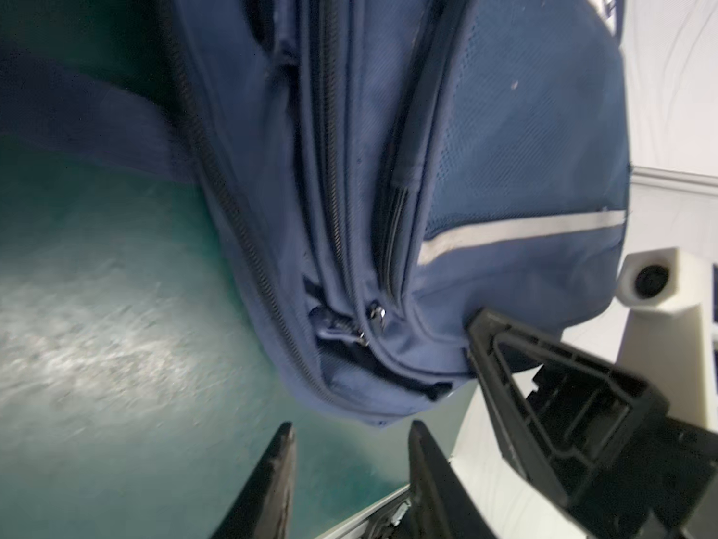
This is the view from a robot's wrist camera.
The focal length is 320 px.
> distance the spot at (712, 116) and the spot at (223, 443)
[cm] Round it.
approx. 83 cm
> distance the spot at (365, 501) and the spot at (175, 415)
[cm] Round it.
approx. 33 cm
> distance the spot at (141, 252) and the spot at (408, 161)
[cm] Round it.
approx. 11 cm
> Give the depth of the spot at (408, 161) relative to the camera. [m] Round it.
approx. 0.12 m
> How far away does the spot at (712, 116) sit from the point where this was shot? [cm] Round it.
approx. 54 cm
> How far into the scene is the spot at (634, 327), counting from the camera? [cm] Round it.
approx. 19 cm
